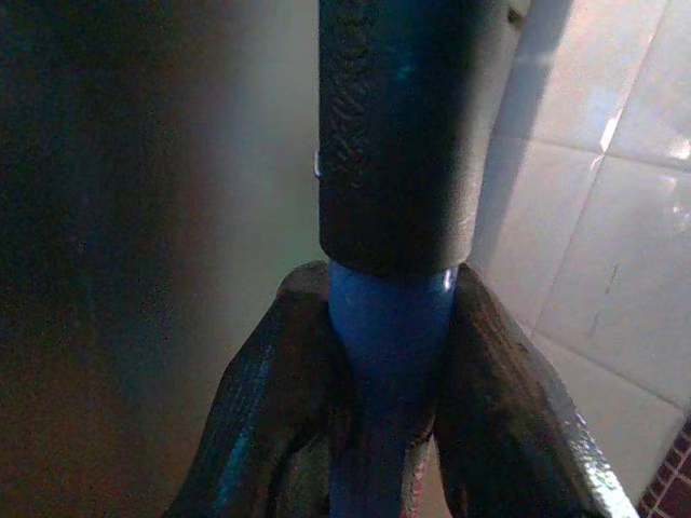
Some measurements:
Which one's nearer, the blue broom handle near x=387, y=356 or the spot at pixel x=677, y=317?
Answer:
the blue broom handle near x=387, y=356
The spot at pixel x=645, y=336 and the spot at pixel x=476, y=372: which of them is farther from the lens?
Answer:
the spot at pixel x=645, y=336
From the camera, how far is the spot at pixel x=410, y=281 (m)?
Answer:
roughly 0.063 metres
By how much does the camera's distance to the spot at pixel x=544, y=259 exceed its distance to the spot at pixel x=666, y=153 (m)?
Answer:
roughly 0.107 metres
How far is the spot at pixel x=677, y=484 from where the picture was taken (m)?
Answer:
roughly 0.473 metres
